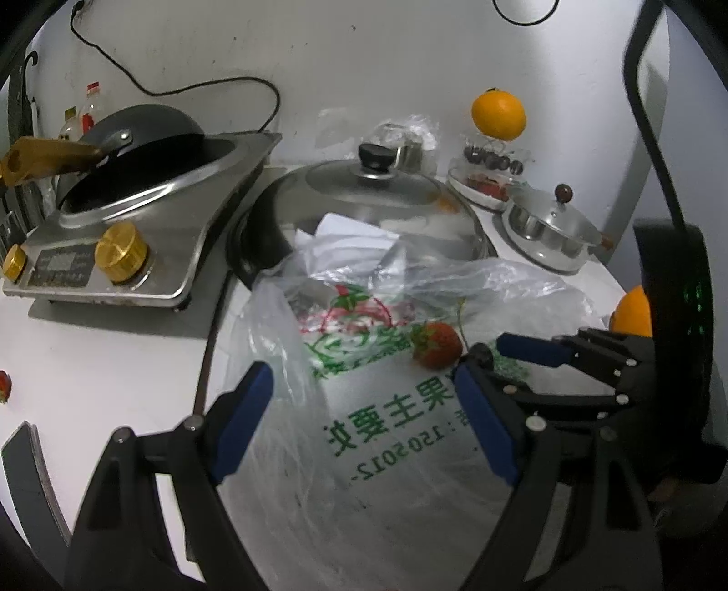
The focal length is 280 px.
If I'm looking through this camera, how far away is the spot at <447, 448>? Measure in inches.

6.0 inches

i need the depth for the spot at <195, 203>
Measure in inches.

7.6 inches

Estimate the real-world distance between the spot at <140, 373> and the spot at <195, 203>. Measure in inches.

5.7 inches

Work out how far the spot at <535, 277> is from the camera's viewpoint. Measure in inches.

7.4 inches

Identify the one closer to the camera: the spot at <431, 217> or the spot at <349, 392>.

the spot at <349, 392>

